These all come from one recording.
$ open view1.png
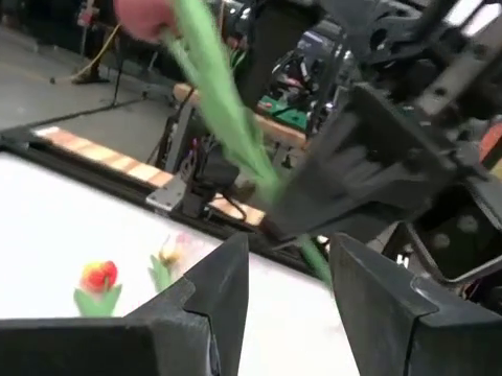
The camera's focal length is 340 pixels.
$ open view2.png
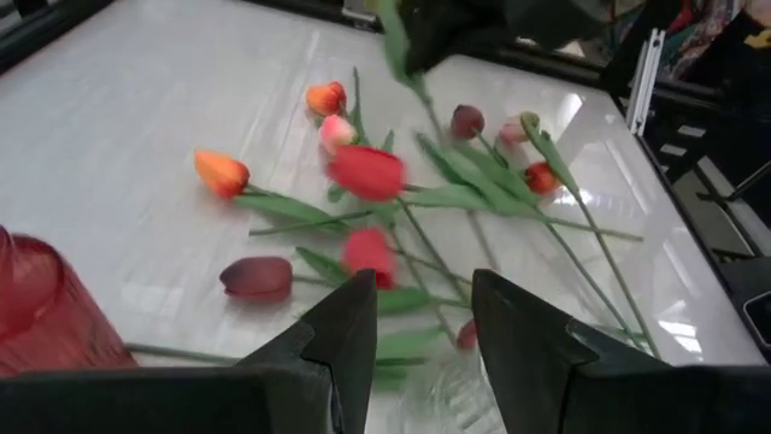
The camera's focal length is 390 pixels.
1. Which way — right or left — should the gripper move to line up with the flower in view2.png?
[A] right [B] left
B
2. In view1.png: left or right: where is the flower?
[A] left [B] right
A
